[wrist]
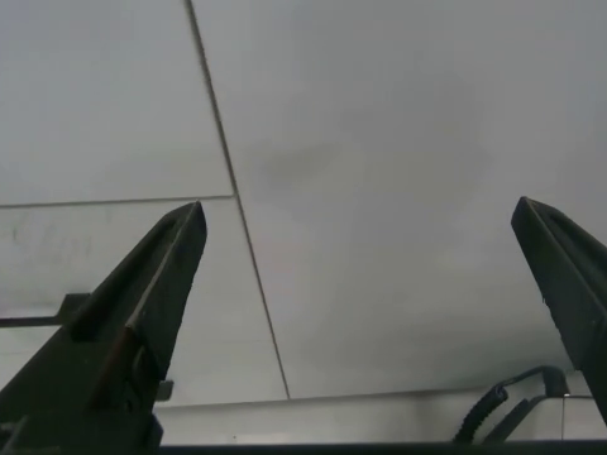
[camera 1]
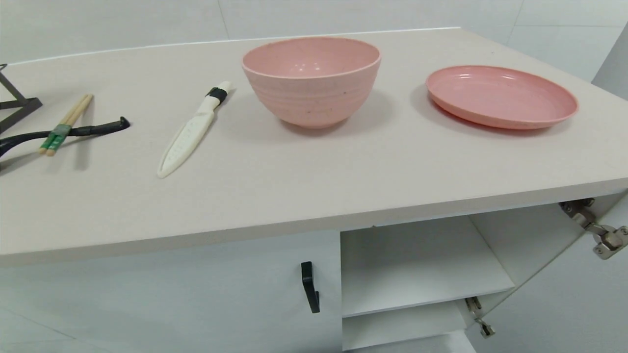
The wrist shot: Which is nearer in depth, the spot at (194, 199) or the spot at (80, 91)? the spot at (80, 91)
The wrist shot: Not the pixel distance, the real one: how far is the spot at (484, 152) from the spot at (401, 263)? 11.7 centimeters
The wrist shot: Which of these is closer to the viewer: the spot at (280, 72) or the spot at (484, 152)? the spot at (280, 72)
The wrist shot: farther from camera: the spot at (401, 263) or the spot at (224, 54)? the spot at (401, 263)
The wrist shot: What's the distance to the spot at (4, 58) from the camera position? 18.6 centimeters
